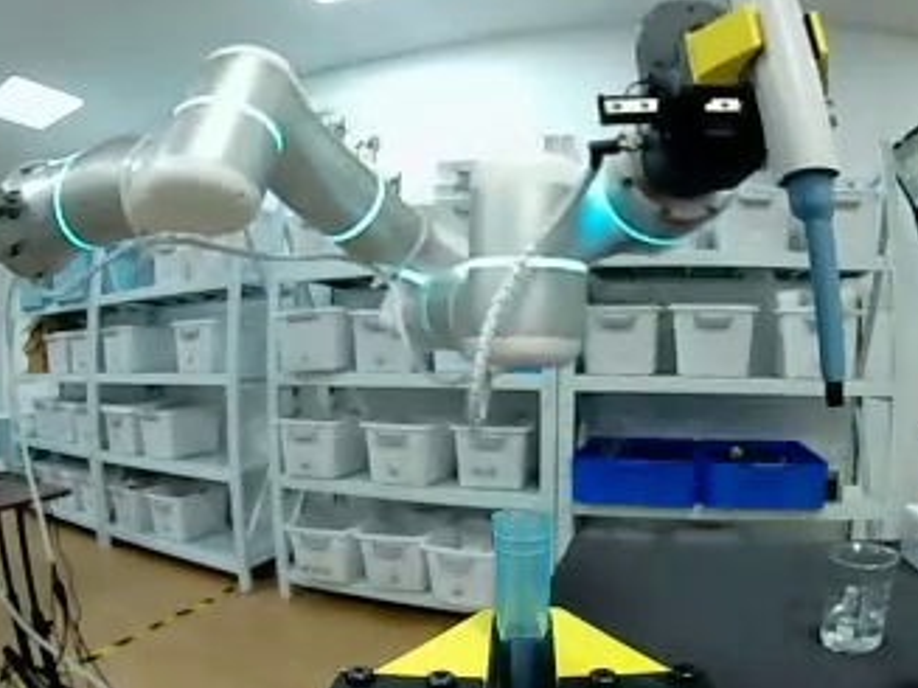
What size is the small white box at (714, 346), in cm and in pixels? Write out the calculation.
Actual span: about 22.9 cm
Edges: (714, 304), (714, 374)
Span in the image = 374 - 304 = 70 px
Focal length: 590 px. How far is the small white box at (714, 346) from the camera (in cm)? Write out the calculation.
Distance = focal length * actual span / span in the image = 590 * 22.9 / 70 = 193.0 cm
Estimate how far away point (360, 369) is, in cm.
220.4
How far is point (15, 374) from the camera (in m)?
2.770
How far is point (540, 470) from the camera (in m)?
2.183
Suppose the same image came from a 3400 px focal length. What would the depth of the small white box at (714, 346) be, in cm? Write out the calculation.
Distance = focal length * actual span / span in the image = 3400 * 22.9 / 70 = 1112.3 cm
